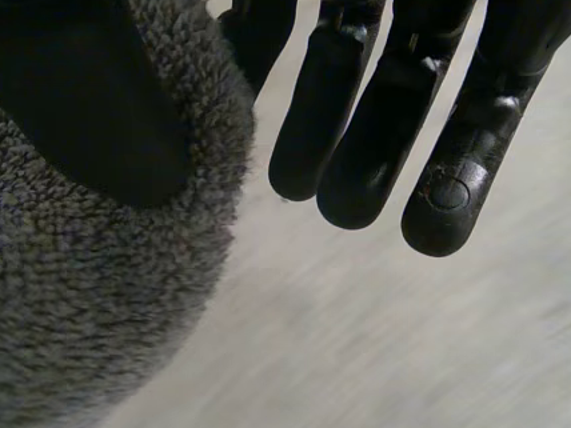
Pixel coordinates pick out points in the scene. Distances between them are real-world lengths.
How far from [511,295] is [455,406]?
14.9 cm

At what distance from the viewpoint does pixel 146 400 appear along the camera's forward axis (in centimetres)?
47.6

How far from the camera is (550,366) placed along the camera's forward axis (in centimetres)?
59.3

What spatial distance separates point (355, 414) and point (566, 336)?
27.9 centimetres

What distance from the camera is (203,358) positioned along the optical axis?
501mm

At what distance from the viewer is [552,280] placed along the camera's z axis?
2.066ft

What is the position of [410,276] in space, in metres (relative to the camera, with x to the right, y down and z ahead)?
(0.138, 0.070, 0.583)

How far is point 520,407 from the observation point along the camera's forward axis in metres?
0.568

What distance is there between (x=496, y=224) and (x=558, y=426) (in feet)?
0.773

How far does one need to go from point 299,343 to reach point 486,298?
0.229 metres

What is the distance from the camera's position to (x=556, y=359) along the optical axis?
1.963 ft

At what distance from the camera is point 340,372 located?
1.739 feet

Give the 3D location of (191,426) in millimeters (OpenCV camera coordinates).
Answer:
(-88, 198, 479)

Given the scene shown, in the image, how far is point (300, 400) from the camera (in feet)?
1.678

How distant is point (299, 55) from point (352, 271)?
0.267m

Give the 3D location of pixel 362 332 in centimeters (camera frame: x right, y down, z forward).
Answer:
(8.0, 12.5, 54.9)

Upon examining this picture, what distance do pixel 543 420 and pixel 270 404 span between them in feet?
1.018

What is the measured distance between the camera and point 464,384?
1.837ft
